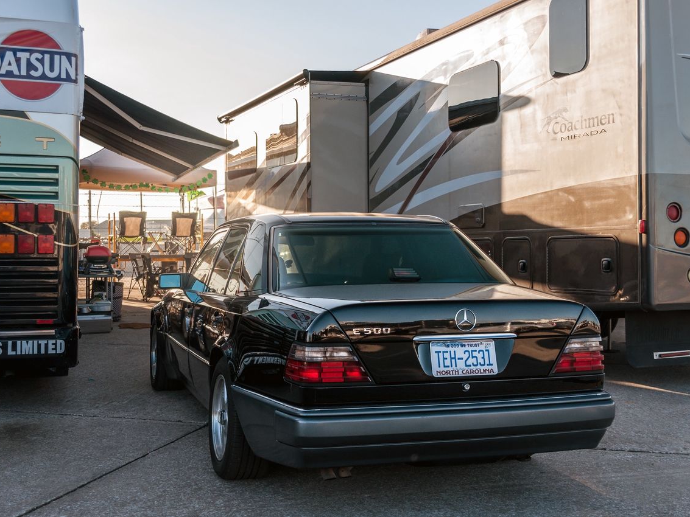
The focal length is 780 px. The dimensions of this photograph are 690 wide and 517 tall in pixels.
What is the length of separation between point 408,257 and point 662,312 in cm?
334

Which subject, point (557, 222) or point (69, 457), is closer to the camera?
point (69, 457)

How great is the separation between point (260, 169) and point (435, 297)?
8098 mm

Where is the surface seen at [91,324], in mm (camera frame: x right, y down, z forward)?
(-3347, 873, 10230)

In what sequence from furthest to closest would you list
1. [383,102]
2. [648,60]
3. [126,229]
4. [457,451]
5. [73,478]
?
[126,229]
[383,102]
[648,60]
[73,478]
[457,451]

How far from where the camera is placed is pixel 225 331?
411 centimetres

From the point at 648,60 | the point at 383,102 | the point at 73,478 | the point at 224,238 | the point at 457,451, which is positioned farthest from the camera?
the point at 383,102

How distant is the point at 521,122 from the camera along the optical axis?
24.2ft

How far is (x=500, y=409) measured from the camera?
10.9 ft

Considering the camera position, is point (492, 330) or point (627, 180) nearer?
point (492, 330)

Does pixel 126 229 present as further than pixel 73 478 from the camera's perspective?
Yes

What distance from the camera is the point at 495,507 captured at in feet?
12.1

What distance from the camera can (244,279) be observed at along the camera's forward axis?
4.28 meters

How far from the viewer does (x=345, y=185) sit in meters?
9.74

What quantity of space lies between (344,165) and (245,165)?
277 centimetres

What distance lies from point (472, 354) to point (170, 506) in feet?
5.31

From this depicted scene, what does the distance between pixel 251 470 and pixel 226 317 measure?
0.81m

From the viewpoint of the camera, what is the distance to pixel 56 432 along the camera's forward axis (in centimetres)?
517

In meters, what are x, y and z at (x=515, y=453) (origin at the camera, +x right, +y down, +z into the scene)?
(0.74, 0.85, 3.37)

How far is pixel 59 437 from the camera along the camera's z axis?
5056 mm

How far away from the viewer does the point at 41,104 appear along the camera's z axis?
5808 millimetres

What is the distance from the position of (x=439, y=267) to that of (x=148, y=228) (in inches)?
954

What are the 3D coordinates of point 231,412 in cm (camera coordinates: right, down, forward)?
(-56, 76, 382)
